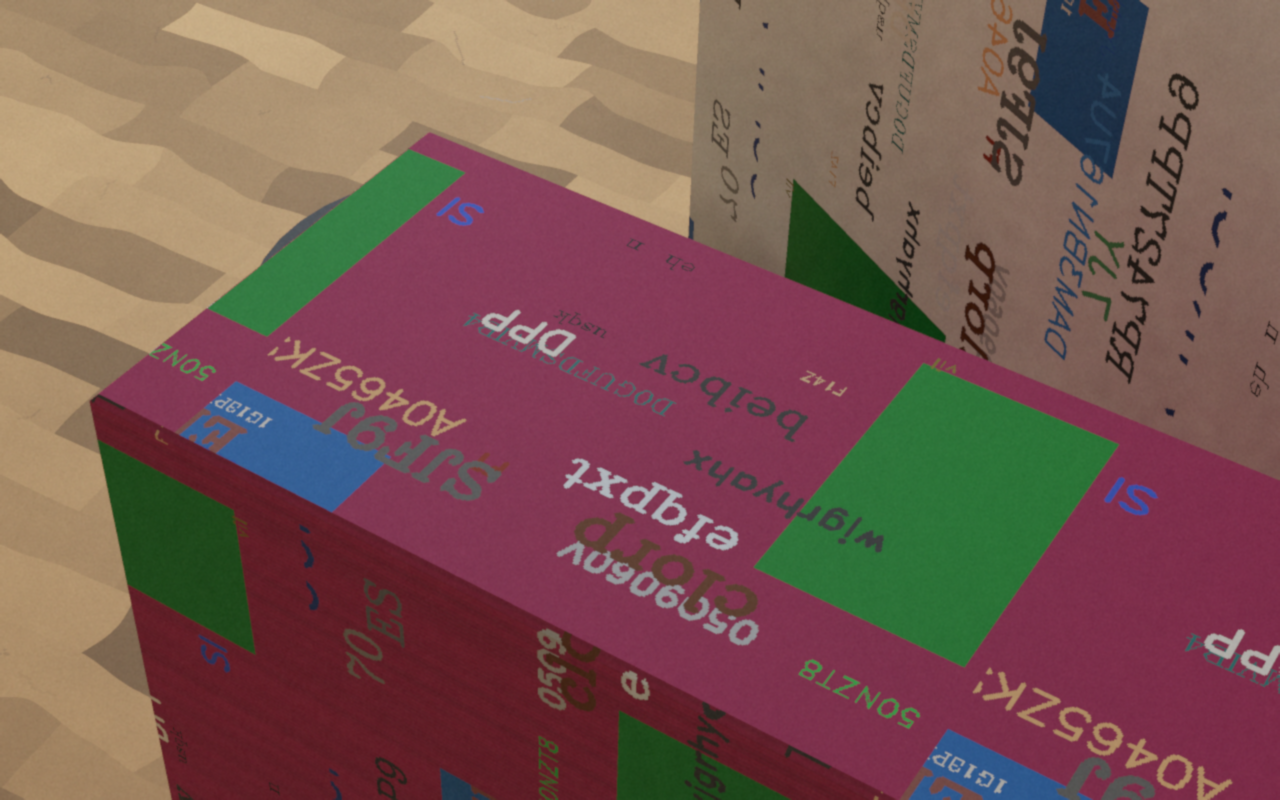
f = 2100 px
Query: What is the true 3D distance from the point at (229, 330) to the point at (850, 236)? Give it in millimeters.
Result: 178 millimeters
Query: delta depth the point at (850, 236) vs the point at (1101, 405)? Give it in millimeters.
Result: 56 millimeters
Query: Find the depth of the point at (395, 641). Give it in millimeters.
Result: 217 millimeters
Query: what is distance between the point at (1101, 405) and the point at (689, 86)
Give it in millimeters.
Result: 287 millimeters
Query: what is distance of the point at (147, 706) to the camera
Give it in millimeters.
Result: 426 millimeters
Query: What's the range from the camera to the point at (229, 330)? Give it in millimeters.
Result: 231 millimeters
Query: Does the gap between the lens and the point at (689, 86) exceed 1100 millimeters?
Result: no
